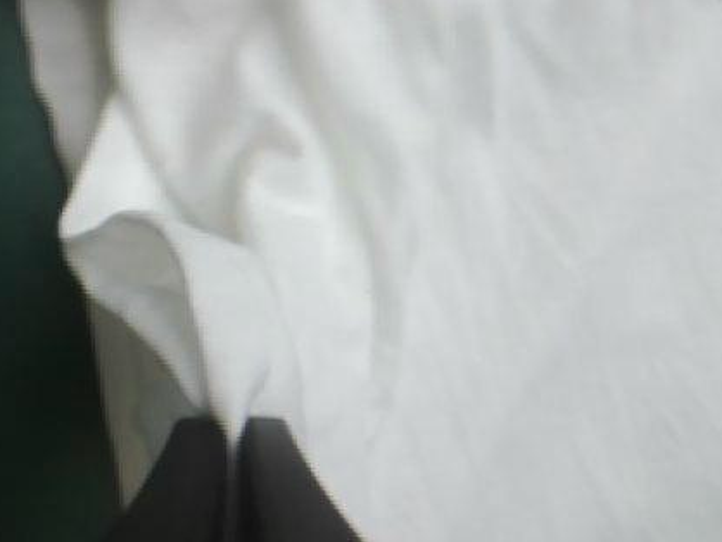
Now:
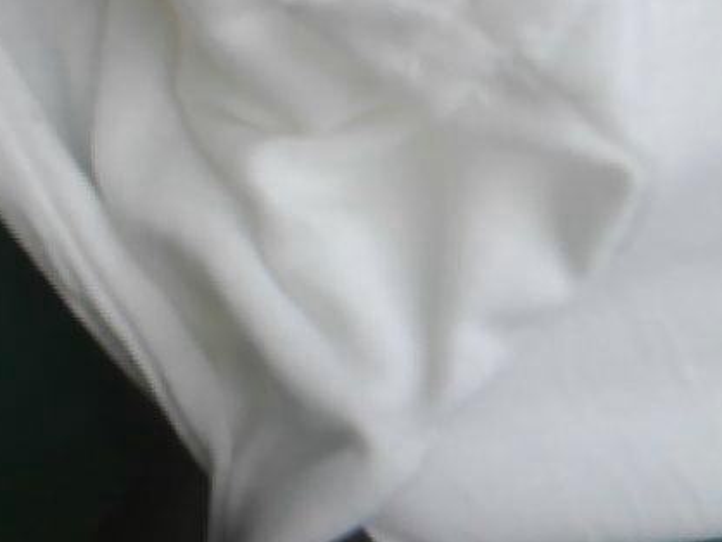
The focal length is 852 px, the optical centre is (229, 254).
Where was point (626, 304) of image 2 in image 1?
out of view
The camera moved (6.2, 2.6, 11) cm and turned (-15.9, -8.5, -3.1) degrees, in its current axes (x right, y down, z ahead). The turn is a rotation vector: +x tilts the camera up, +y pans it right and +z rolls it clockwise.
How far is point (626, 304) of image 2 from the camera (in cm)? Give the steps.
Same point in image 1: out of view, so can't triangulate
Depth by eye ~ 11.1 cm
